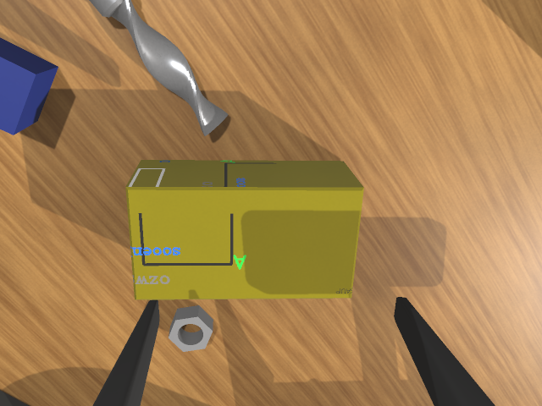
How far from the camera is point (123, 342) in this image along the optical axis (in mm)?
206

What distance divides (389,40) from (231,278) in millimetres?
99

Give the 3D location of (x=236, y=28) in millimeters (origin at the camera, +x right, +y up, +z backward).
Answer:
(-12, 59, -163)

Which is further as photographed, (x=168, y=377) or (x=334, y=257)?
(x=168, y=377)

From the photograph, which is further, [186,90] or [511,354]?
[511,354]

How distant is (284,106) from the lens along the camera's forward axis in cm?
17.5

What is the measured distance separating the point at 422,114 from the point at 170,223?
99 millimetres

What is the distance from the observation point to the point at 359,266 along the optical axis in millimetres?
202

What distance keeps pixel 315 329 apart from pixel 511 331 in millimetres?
88

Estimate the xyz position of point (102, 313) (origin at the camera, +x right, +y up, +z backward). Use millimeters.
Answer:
(-71, -46, -200)

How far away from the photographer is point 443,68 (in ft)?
0.57

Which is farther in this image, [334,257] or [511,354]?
[511,354]

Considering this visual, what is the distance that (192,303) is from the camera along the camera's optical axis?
7.94 inches

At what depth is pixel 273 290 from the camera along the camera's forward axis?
167mm

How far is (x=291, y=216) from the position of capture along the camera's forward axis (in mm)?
157

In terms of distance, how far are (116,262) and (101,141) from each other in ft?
0.16

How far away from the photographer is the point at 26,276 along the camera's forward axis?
0.19 metres
